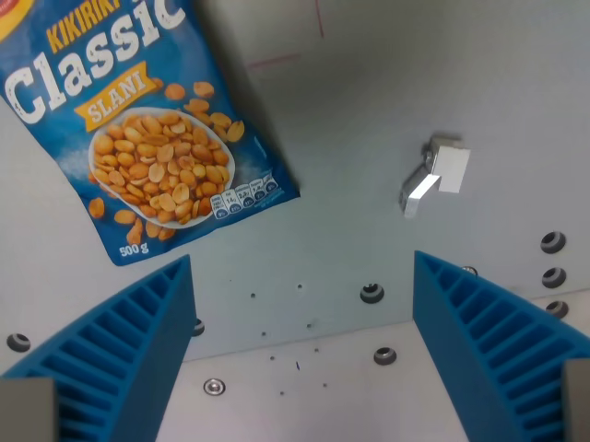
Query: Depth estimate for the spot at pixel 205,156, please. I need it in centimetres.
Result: 34.3 centimetres
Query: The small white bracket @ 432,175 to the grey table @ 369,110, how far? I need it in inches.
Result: 2.3 inches
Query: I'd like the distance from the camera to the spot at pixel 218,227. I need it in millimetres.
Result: 365 millimetres
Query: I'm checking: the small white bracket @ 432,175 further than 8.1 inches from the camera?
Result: Yes
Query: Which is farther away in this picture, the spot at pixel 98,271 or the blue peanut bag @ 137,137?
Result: The spot at pixel 98,271
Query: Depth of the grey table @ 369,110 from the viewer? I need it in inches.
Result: 14.1 inches
